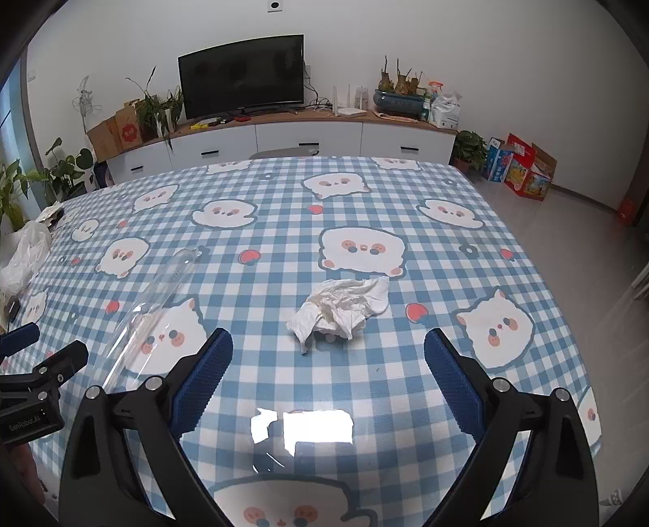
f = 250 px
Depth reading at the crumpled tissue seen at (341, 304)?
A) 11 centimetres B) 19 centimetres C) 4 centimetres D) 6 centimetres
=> B
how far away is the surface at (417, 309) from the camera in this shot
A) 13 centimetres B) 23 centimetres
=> B
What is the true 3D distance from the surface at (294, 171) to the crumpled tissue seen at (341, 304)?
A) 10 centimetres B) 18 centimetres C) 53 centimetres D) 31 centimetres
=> D
